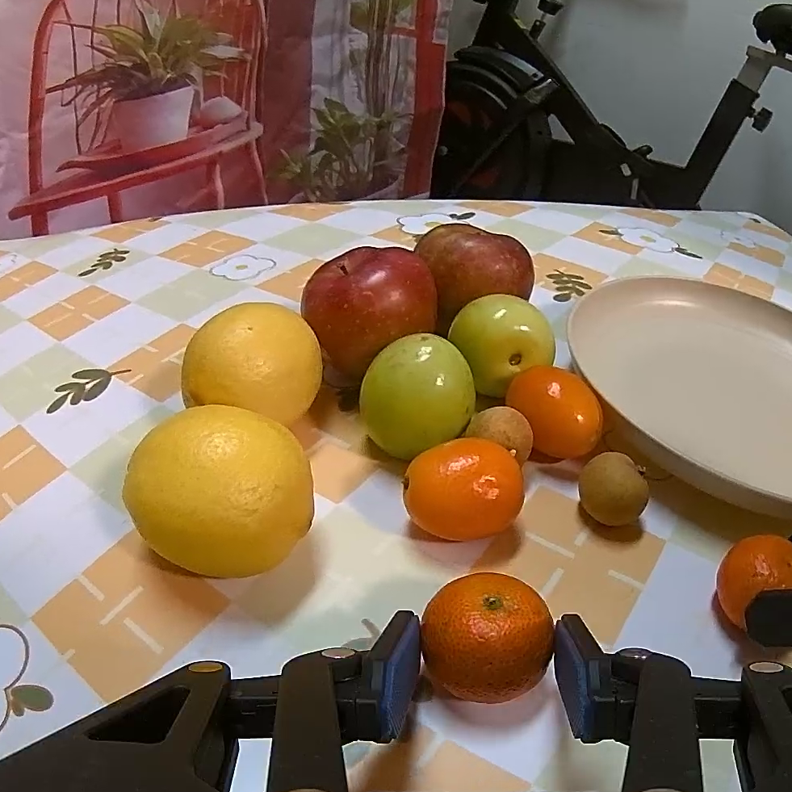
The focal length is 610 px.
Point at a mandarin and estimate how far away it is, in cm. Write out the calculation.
Pixel: (484, 629)
Edges: (487, 572), (487, 702)
Span in the image = 702 - 572 = 130 px
Real span: about 3.4 cm
Distance = focal length * real span / span in the image = 610 * 3.4 / 130 = 16.0 cm
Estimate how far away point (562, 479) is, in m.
0.247
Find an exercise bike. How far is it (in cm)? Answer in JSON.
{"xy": [497, 148], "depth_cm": 126.5}
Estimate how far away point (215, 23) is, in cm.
64.8
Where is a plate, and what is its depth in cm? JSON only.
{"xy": [731, 391], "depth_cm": 30.4}
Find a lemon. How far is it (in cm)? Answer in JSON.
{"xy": [220, 479], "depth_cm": 16.3}
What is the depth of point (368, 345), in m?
0.243
